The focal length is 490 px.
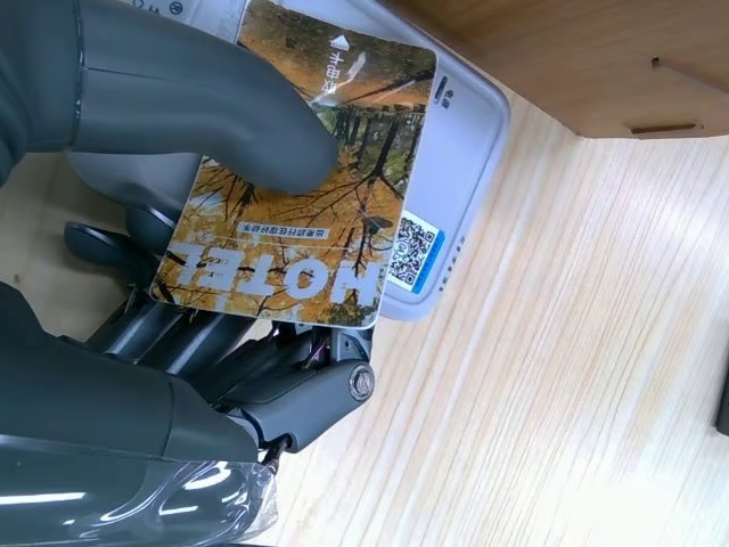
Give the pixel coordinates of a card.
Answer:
(300, 204)

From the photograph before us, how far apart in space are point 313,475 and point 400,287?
0.308ft

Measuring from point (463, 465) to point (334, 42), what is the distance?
0.208 metres

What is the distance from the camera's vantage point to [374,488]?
0.226 meters

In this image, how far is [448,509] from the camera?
0.253 meters

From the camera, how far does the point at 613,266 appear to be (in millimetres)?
294

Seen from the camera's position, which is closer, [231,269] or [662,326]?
[231,269]

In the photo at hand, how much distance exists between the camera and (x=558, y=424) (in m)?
0.290

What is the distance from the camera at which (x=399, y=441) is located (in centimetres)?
22.9

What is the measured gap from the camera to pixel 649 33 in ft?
0.491

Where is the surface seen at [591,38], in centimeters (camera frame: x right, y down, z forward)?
(7.2, -7.5, 16.2)

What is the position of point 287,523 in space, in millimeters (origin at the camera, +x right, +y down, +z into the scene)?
(-33, 106, 203)

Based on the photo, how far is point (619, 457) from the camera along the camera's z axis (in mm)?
329

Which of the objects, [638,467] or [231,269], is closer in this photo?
[231,269]

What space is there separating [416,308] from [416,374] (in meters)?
0.059

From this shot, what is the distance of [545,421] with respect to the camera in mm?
283

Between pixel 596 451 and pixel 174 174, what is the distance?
300 mm
